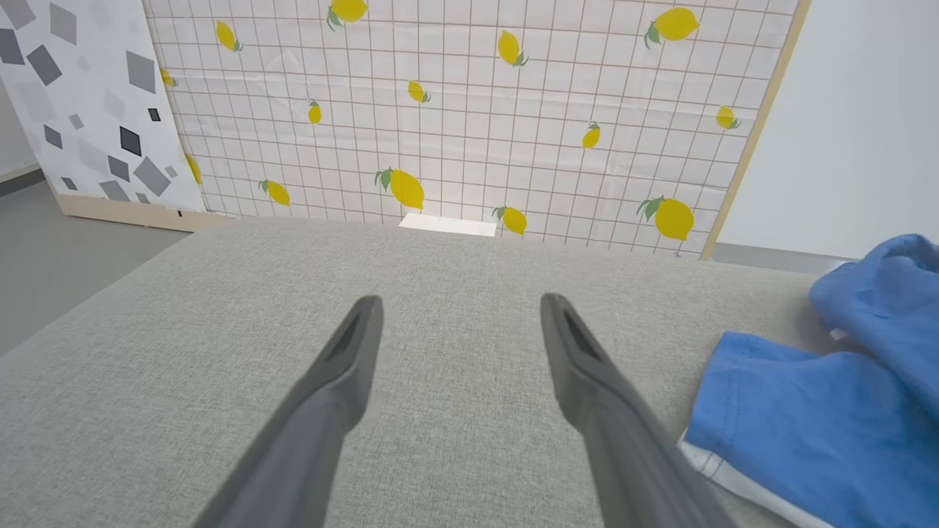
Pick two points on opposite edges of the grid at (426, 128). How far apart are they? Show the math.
True span ≈ 128.3 cm
Endpoints: (177, 128), (760, 128)
Apparent span = 760 - 177 = 583 px
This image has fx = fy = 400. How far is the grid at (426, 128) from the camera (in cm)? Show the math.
Distance from the camera = focal length * true span / apparent span = 400 * 128.3 / 583 = 88.0 cm
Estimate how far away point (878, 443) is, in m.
0.180
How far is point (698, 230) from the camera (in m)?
0.849
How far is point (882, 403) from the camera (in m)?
0.191
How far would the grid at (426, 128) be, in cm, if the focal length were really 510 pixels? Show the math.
Distance from the camera = focal length * true span / apparent span = 510 * 128.3 / 583 = 112.2 cm
